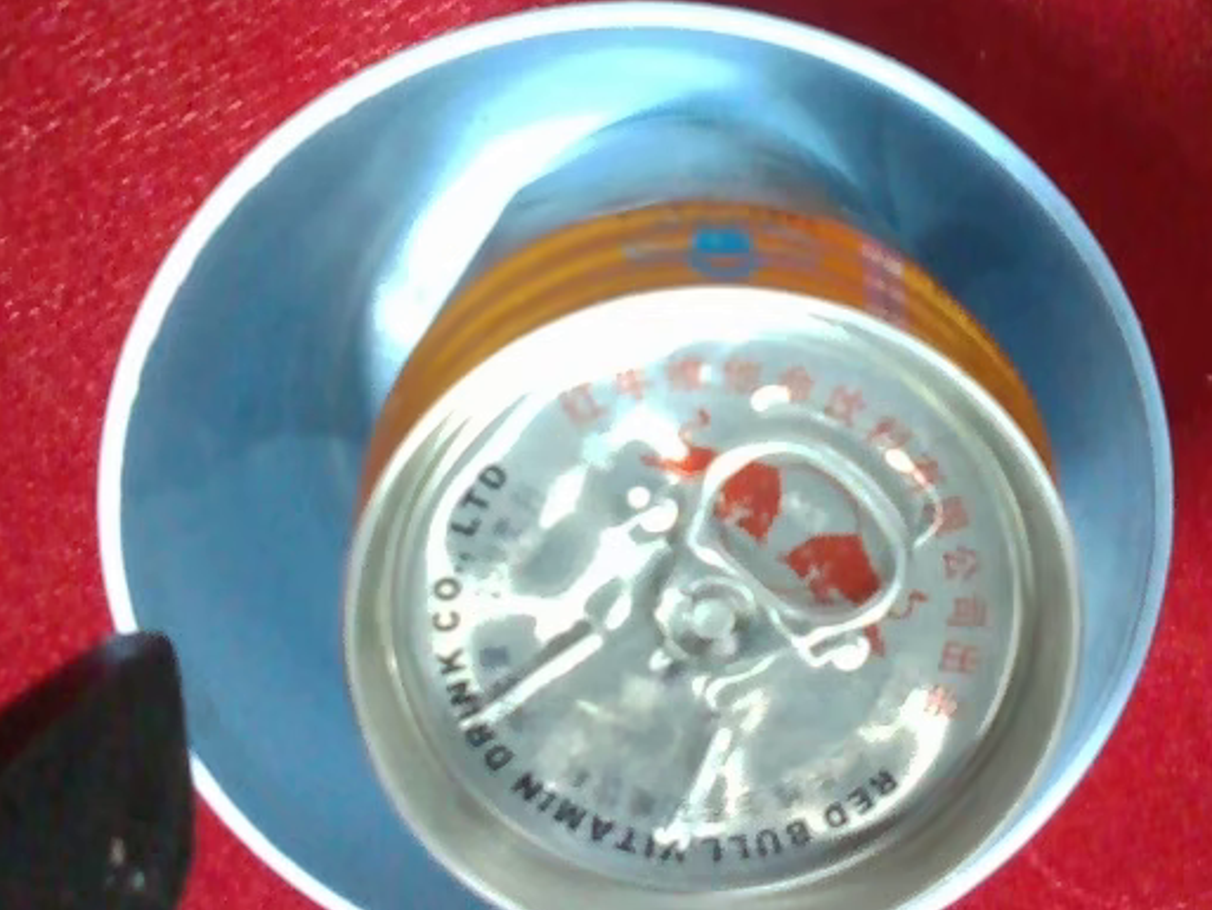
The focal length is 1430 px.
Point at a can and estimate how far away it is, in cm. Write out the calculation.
Location: (712, 573)
Edges: (350, 562), (1073, 562)
Size in pixels = 1073 − 350 = 723 px
True size ≈ 5.8 cm
Depth = focal length × true size ÷ size in pixels = 1430 × 5.8 ÷ 723 = 11.5 cm
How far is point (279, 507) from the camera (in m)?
0.183
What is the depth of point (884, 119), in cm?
18.3
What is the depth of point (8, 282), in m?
0.205
